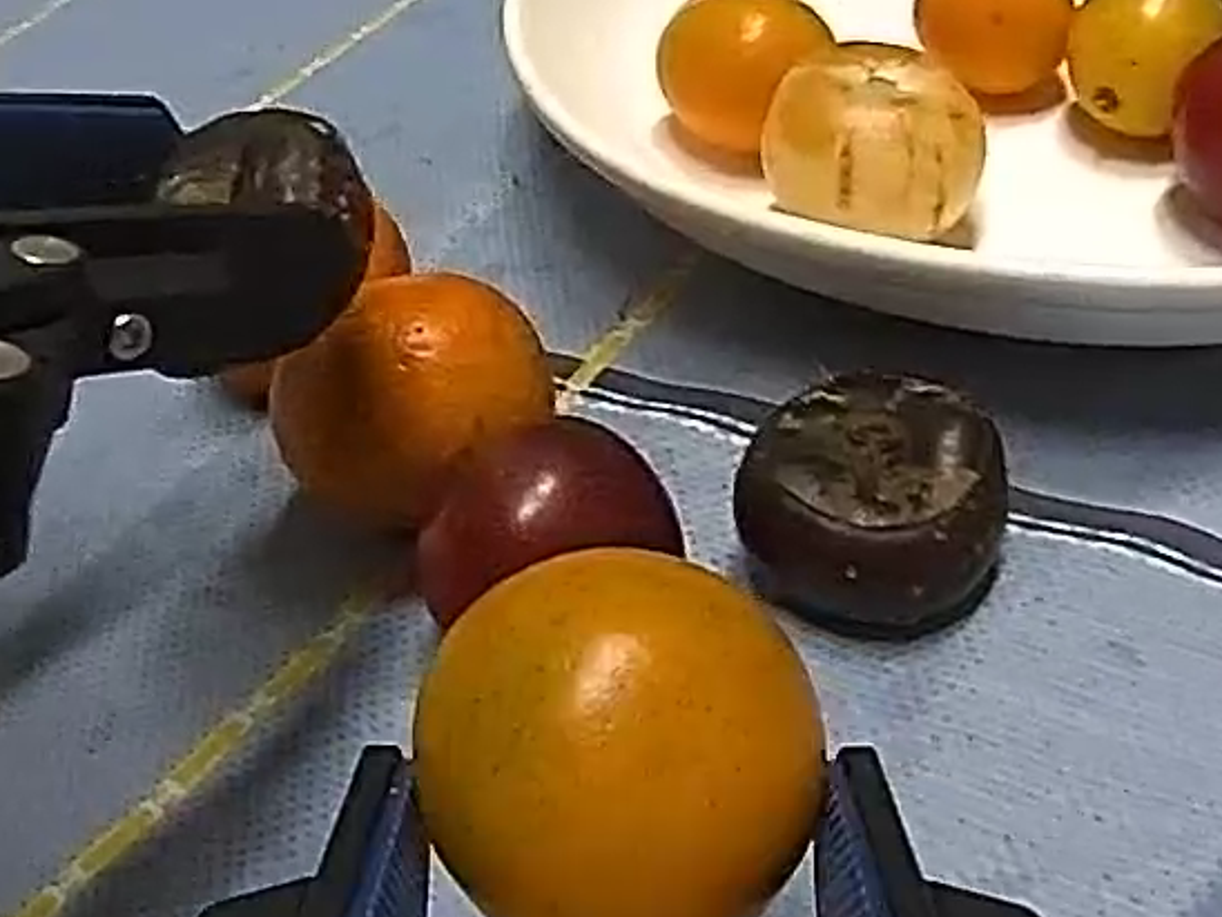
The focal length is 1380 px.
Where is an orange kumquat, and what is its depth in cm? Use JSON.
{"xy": [621, 759], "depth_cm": 10.2}
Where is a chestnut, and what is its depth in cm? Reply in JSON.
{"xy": [270, 172], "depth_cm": 17.5}
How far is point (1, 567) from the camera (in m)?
0.109
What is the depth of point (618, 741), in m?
0.103
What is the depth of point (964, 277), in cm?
20.0
